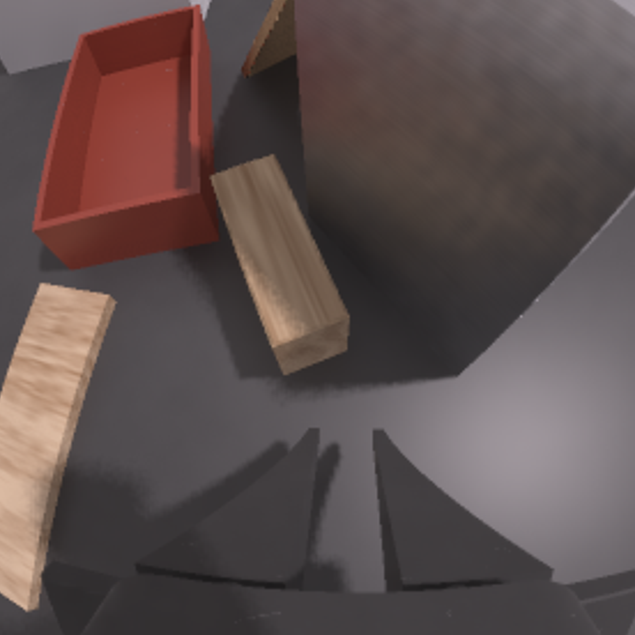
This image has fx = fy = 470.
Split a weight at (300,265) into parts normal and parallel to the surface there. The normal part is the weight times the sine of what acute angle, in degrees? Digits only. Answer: 90
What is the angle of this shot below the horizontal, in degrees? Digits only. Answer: 69
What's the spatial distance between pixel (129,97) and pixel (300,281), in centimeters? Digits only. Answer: 19.8
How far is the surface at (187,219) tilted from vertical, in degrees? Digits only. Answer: 0
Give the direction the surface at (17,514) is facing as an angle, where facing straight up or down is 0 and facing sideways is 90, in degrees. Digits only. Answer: 10
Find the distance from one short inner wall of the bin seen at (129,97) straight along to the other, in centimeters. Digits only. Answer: 14.9
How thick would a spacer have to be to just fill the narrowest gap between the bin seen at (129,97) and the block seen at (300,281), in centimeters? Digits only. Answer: 0.5
